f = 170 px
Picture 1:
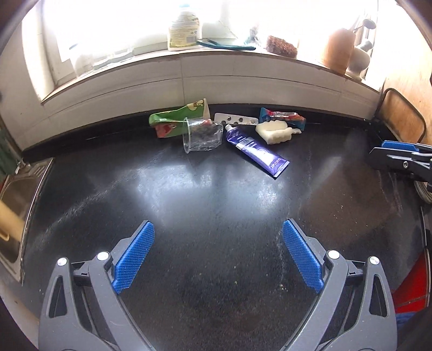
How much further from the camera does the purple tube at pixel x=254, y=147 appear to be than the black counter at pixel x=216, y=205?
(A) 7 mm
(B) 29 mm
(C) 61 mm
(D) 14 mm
(C)
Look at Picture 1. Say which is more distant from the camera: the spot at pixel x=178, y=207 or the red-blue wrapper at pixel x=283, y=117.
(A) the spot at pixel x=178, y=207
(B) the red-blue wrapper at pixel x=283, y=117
(B)
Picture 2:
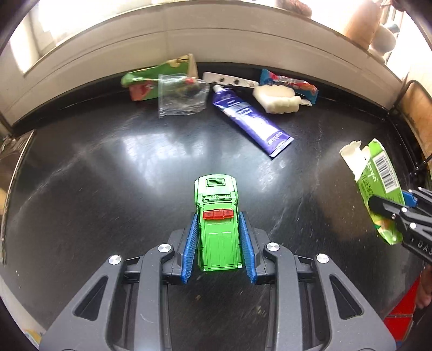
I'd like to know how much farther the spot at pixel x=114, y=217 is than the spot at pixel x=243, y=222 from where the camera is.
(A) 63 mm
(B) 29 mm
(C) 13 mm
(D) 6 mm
(A)
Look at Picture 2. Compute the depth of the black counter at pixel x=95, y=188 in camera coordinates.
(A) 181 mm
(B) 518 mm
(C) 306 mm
(A)
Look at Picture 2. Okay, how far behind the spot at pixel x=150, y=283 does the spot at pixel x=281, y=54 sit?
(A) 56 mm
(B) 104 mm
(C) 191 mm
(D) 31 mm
(C)
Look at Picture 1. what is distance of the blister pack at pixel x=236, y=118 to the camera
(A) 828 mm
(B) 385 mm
(B)
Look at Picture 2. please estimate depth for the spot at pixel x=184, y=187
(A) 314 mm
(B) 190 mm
(B)
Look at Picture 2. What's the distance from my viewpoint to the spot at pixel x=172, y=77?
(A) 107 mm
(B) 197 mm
(B)
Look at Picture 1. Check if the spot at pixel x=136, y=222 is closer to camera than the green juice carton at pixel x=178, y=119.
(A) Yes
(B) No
(A)
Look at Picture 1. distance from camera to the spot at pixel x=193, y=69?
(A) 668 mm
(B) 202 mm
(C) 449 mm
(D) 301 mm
(D)
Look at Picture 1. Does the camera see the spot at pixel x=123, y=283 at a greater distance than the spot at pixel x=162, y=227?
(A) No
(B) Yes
(A)
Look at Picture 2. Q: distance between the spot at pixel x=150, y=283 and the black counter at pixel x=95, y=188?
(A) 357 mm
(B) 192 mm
(B)
